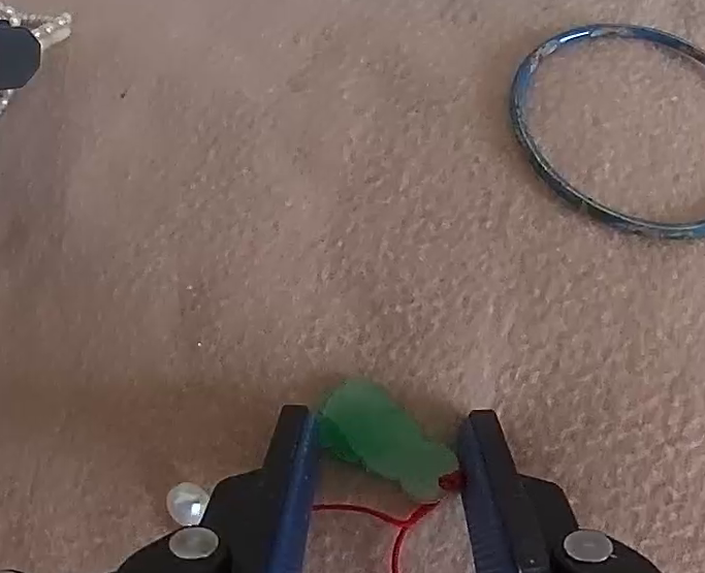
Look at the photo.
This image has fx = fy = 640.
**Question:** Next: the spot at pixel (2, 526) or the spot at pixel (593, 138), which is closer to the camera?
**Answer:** Looks like the spot at pixel (2, 526).

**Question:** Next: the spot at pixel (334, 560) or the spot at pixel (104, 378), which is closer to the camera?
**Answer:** Looks like the spot at pixel (334, 560).

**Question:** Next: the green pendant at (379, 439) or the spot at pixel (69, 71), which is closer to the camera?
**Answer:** Looks like the green pendant at (379, 439).

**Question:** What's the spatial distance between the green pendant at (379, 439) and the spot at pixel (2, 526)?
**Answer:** It's about 9.0cm.

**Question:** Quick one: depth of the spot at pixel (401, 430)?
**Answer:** It's roughly 12.2cm from the lens.

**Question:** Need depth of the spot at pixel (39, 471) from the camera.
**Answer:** Close to 12.8cm.

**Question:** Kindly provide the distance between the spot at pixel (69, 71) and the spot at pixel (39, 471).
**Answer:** Somewhere around 12.3cm.

